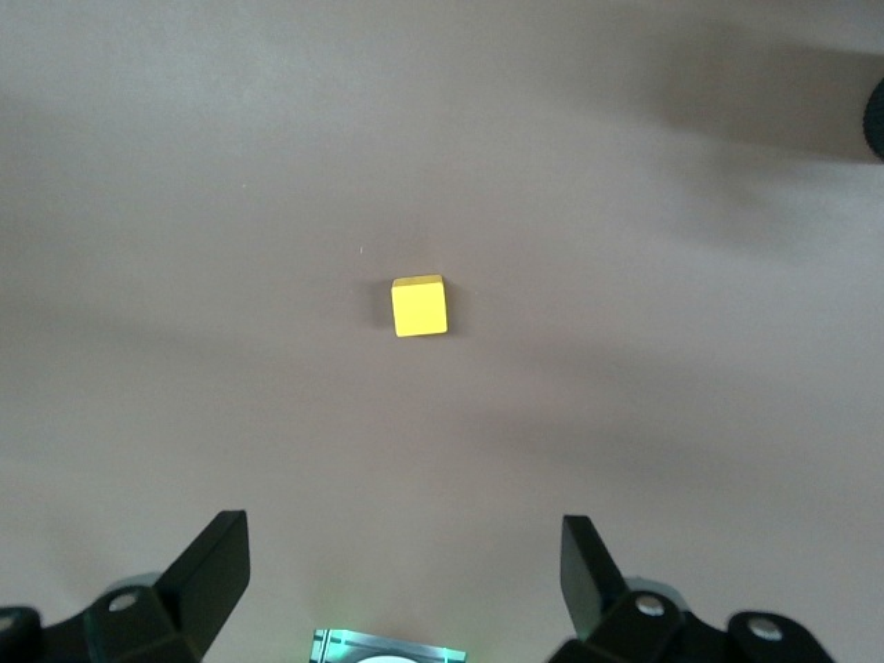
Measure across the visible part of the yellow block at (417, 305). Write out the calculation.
Actual size ~ 5.0 cm
Edges: (392, 308), (445, 303)
Size in pixels = sqrt((445 - 392)**2 + (308 - 303)**2) = 53 px
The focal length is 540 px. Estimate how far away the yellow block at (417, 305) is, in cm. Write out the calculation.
Depth = focal length * actual size / size in pixels = 540 * 5.0 / 53 = 50.9 cm
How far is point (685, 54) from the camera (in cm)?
49.9
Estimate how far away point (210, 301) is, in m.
0.558
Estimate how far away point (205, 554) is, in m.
0.125
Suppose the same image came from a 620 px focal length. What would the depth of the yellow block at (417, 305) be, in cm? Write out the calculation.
Depth = focal length * actual size / size in pixels = 620 * 5.0 / 53 = 58.5 cm
